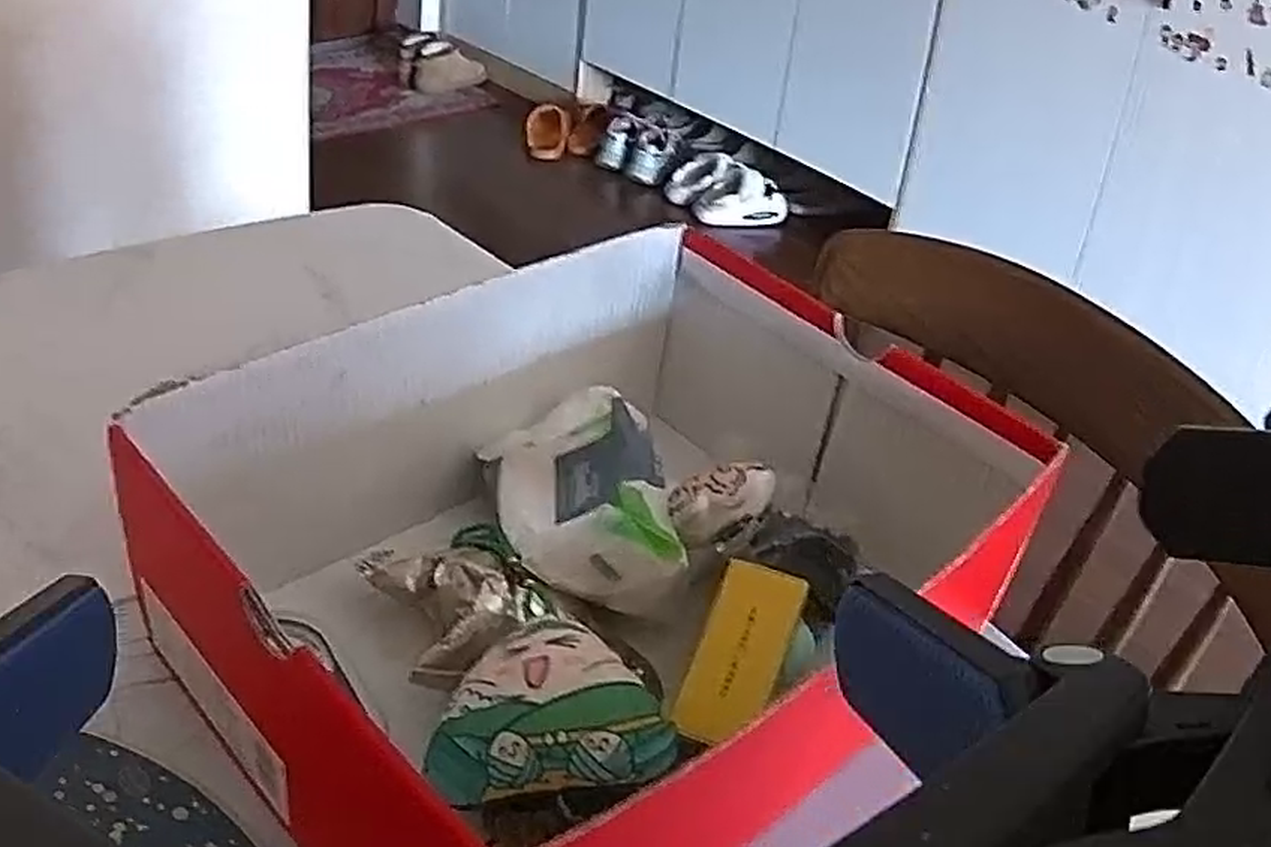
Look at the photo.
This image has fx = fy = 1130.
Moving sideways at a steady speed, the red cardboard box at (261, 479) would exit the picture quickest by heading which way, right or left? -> Left.
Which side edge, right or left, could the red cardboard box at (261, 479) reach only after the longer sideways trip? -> Right.
